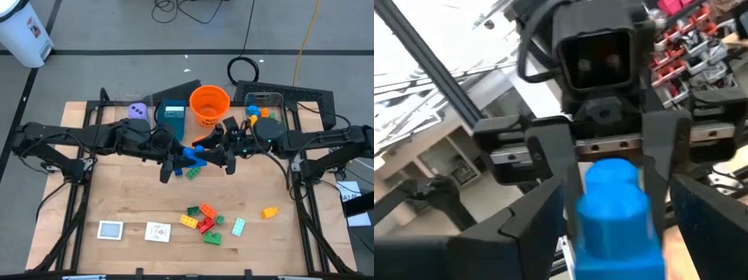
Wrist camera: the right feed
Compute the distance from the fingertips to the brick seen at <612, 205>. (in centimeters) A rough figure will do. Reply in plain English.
The brick seen at <612, 205> lies roughly 2 cm from the fingertips.
